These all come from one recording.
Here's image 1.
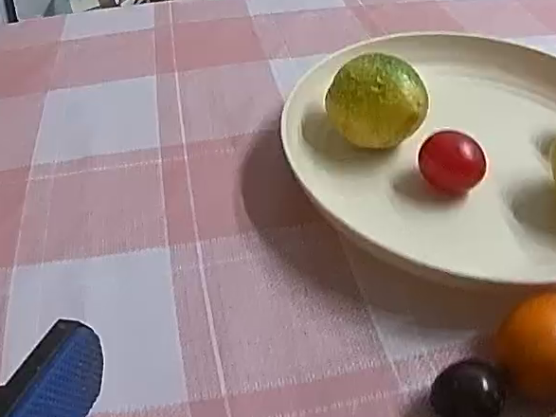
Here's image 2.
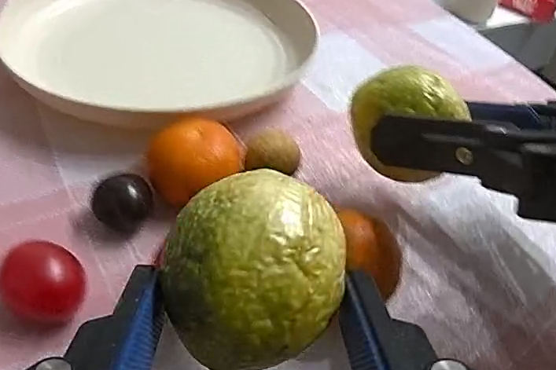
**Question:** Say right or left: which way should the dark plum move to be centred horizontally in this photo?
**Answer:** right

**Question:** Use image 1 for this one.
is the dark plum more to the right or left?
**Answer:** right

